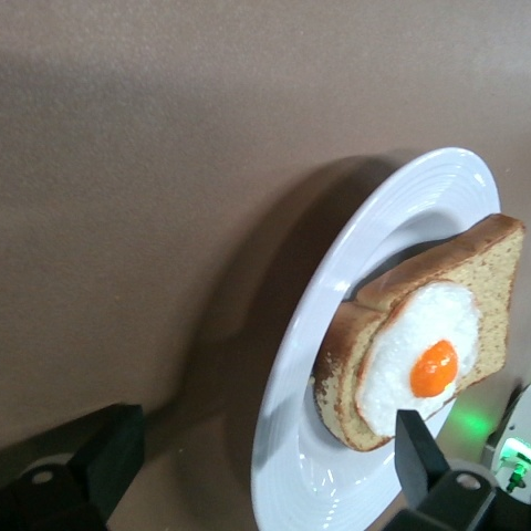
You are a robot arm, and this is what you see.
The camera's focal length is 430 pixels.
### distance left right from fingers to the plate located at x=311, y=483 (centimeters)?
right by 1.7

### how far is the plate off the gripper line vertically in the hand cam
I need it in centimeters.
down by 4.6

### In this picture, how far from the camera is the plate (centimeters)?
20.8

